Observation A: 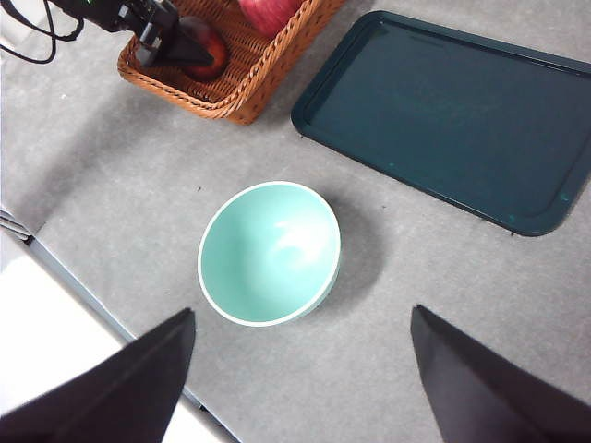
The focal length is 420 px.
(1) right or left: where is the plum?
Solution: Left.
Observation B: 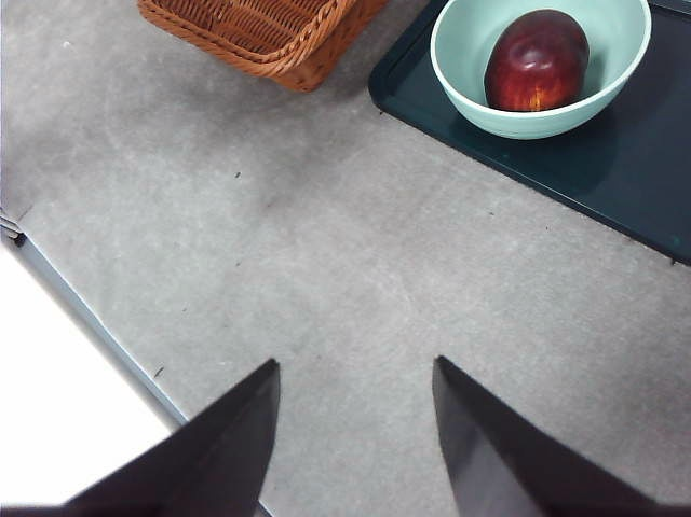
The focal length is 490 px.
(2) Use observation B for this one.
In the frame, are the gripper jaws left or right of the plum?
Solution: Left.
